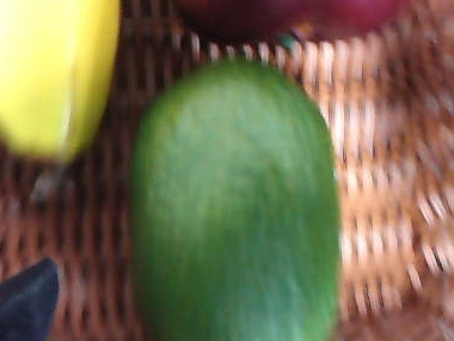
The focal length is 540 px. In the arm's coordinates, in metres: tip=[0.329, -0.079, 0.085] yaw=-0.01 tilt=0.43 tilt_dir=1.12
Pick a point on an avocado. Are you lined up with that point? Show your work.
Avocado: pixel (234, 224)
Going straight down, the gripper lands at: (265, 270)
Gap right in the image ≈ -0.008 m
Gap up in the image ≈ 0.011 m
Image right, in the arm's axes = (cos(yaw), sin(yaw)) = (cos(-0.01), sin(-0.01)) = (1.000, -0.010)
Image up, in the arm's axes = (-sin(yaw), cos(yaw)) = (0.010, 1.000)
Move = gap right * image right + gap up * image up = -0.008 * (1.000, -0.010) + 0.011 * (0.010, 1.000) = (-0.008, 0.011) m
Target = tip + move = (0.329, -0.079) + (-0.008, 0.011) = (0.321, -0.068) m
Distance to move = sqrt((-0.008)^2 + 0.011^2) = 0.014 m
Lined up (within 0.02 m)? 0.014 < 0.02, so yes
